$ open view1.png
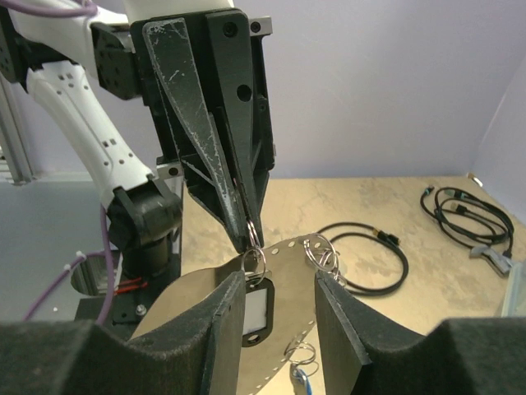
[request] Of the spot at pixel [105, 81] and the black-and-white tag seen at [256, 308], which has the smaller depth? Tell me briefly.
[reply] Should be the black-and-white tag seen at [256, 308].
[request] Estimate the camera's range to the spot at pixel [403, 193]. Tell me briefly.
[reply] 794 millimetres or so.
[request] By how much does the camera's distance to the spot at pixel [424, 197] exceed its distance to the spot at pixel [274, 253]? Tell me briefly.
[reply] Roughly 606 millimetres.
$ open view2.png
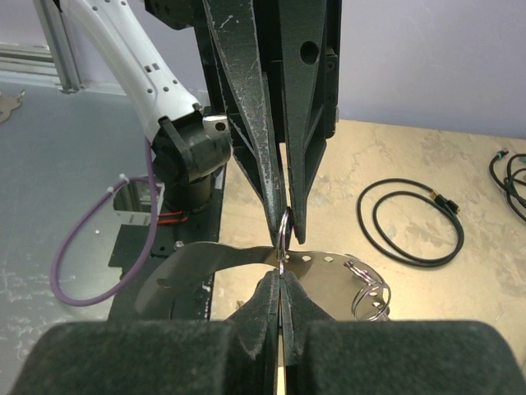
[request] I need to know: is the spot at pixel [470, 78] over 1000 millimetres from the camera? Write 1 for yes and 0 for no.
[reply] 0
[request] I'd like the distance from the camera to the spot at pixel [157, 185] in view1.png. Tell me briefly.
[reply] 480 millimetres, roughly.
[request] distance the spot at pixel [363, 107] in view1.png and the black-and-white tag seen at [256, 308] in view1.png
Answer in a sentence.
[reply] It comes to 687 millimetres.
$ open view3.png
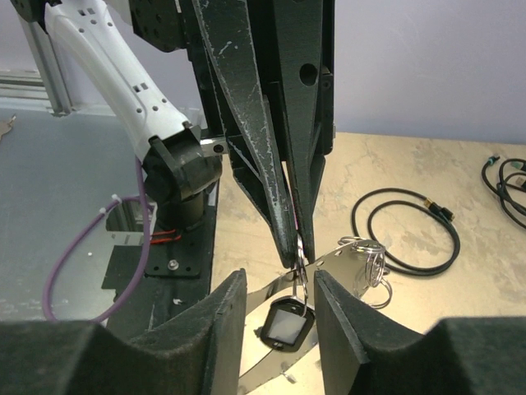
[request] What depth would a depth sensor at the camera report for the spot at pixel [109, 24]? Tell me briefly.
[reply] 426 millimetres, roughly.
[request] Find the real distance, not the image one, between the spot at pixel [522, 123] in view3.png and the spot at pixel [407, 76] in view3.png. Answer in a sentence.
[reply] They're about 323 millimetres apart.
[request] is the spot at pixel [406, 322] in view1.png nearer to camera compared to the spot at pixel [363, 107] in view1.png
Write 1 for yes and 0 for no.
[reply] 1
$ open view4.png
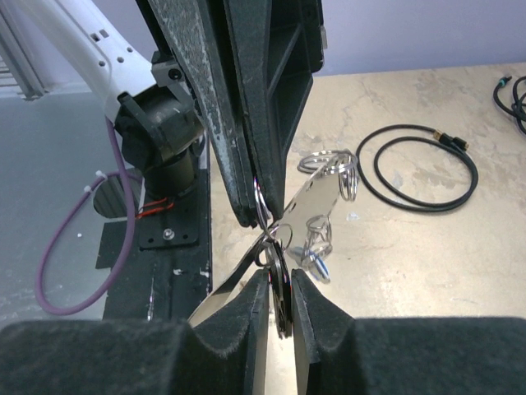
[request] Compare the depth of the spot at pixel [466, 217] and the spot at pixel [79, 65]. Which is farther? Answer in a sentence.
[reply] The spot at pixel [466, 217] is farther.
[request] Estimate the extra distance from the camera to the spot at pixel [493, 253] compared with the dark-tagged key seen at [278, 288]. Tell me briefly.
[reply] 279 millimetres more distance.
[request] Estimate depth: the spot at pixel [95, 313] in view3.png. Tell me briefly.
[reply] 417 millimetres.
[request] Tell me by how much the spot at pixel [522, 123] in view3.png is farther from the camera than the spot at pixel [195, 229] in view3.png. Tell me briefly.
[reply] Something like 258 millimetres.
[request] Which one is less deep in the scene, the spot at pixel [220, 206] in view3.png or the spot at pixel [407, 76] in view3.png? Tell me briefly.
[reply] The spot at pixel [220, 206] in view3.png.
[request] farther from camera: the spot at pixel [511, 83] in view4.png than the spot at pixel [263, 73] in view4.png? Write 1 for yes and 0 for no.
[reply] 1
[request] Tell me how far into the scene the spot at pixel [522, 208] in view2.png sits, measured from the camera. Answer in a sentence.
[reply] The depth is 598 millimetres.
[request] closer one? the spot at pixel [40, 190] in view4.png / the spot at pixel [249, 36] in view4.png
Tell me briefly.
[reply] The spot at pixel [249, 36] in view4.png.
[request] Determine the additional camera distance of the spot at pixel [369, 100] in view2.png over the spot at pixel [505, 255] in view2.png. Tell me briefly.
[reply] 200 millimetres behind.
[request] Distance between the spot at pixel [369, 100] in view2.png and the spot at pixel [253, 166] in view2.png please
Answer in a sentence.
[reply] That's roughly 607 millimetres.
